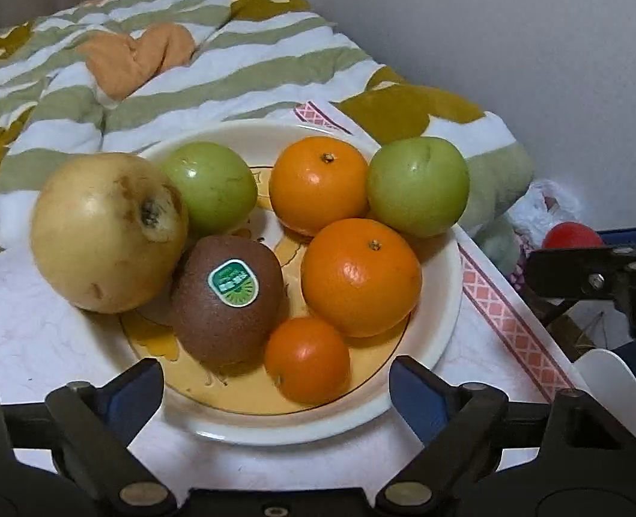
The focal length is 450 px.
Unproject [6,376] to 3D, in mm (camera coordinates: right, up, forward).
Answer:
(-162, -62, 189)

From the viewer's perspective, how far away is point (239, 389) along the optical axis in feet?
0.66

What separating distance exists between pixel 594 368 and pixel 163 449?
0.732 ft

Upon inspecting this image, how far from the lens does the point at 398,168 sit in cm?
20.7

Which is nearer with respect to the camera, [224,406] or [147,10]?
[224,406]

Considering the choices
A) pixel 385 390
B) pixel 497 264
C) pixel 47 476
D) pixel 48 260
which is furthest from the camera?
pixel 497 264

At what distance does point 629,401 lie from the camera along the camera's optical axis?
7.24 inches

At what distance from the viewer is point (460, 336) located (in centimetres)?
23.5

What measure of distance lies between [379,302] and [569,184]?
2.104 feet

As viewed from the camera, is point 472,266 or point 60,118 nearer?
point 472,266

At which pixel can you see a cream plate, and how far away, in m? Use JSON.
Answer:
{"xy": [446, 290], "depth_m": 0.214}

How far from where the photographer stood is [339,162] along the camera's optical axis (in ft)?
0.76

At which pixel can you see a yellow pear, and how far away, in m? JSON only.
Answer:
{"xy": [106, 231], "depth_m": 0.156}

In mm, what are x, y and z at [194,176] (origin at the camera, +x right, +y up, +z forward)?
(-61, 41, 215)

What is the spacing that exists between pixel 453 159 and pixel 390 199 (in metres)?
0.04

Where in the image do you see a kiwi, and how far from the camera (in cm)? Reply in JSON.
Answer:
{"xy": [227, 302], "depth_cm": 18.3}

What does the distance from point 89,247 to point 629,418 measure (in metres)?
0.27

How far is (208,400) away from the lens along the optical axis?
194mm

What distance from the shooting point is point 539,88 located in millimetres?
648

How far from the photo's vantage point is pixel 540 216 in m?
0.69
